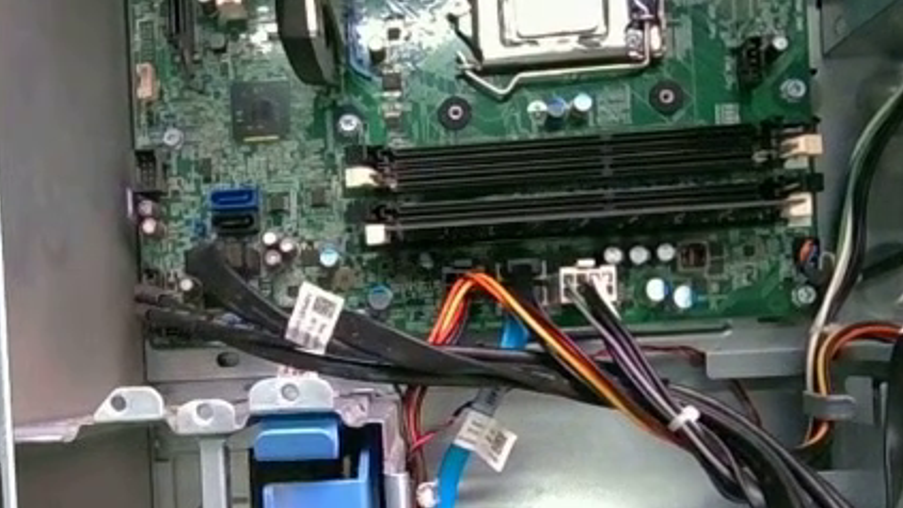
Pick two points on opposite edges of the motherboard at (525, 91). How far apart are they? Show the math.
Actual size ≈ 24.2 cm
Edge pixels: (131, 91), (810, 91)
Size in pixels = 810 - 131 = 679 px
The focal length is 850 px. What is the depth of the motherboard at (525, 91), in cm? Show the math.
Distance = focal length × actual size / size in pixels = 850 × 24.2 / 679 = 30.3 cm
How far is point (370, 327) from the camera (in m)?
0.240
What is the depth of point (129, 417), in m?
0.174
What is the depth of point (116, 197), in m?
0.297
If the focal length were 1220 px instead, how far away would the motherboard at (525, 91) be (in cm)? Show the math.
Distance = focal length × actual size / size in pixels = 1220 × 24.2 / 679 = 43.5 cm
